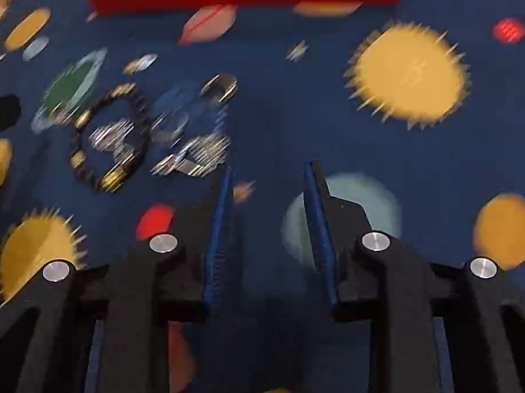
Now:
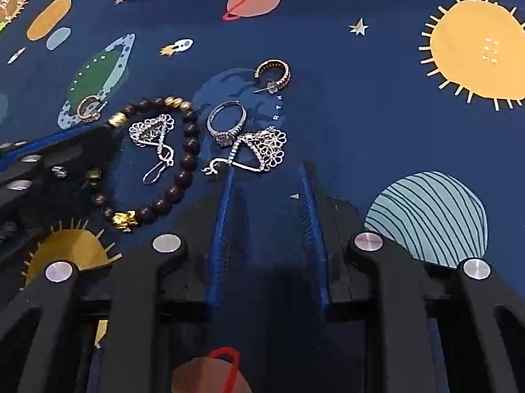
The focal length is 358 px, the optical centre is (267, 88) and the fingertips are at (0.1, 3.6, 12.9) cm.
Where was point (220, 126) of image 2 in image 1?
[170, 133]
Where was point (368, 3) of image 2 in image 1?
[308, 30]
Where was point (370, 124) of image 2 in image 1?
[299, 135]
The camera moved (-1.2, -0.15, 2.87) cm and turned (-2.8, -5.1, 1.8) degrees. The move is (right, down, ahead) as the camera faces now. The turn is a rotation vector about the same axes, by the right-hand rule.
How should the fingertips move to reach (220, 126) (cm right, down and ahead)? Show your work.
Match in image 1: (170, 133)
Lens distortion: too large to triangulate
Depth by eye ≈ 16.9 cm
Right of the camera = (x - centre x) × depth / focal length = (220 - 267) × 16.9 / 358 = -2.2 cm
Down from the camera = (y - centre y) × depth / focal length = (126 - 88) × 16.9 / 358 = 1.8 cm
Offset = (right, down, depth) - fingertips = (-2.2, 1.8, 16.9) - (0.1, 3.6, 12.9) = (-2.3, -1.8, 4.0) cm
Between the fingers? no
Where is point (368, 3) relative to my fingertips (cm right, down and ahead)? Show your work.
Match in image 1: (308, 30)
Lens distortion: too large to triangulate
Depth by eye ≈ 19.3 cm
Right of the camera ≈ 5.7 cm
Down from the camera ≈ -4.8 cm
Offset = (right, down, depth) - fingertips = (5.7, -4.8, 19.3) - (0.1, 3.6, 12.9) = (5.6, -8.4, 6.4) cm
Between the fingers? no
